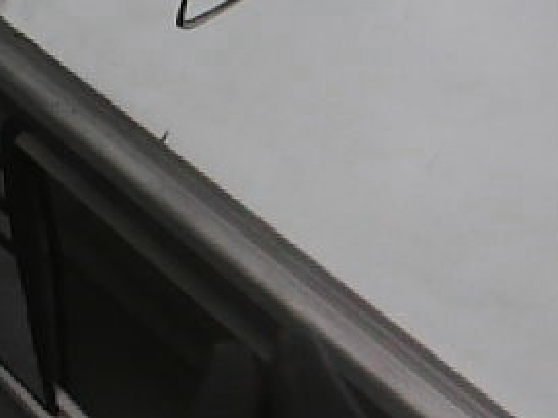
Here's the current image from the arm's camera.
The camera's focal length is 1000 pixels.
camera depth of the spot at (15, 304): 0.680 meters
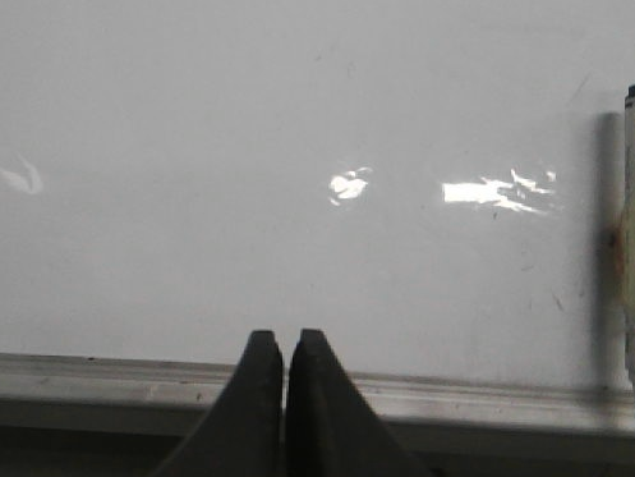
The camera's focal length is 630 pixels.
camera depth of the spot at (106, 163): 0.279 meters
